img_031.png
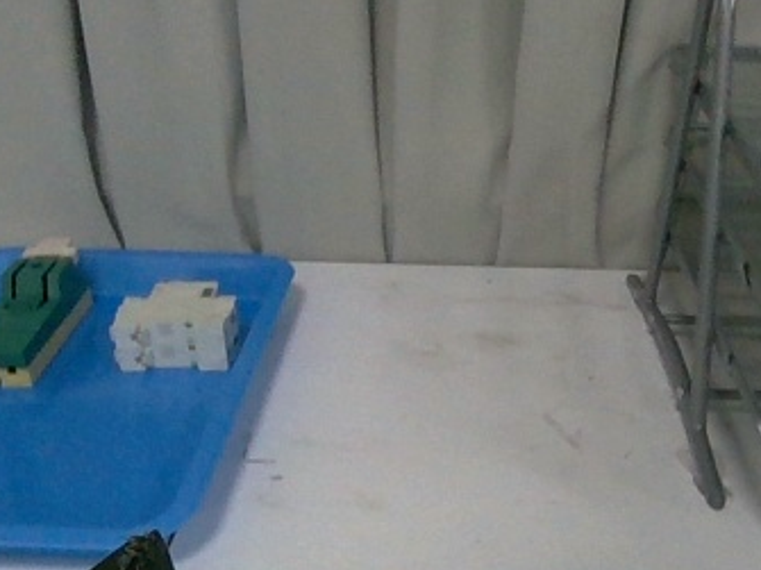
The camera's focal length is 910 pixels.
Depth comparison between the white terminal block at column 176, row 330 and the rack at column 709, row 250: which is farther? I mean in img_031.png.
The white terminal block
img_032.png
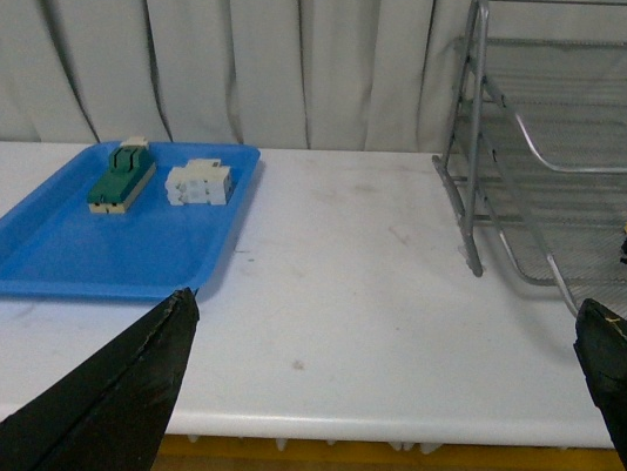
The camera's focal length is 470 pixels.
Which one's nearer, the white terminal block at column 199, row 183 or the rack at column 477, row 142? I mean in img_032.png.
The rack
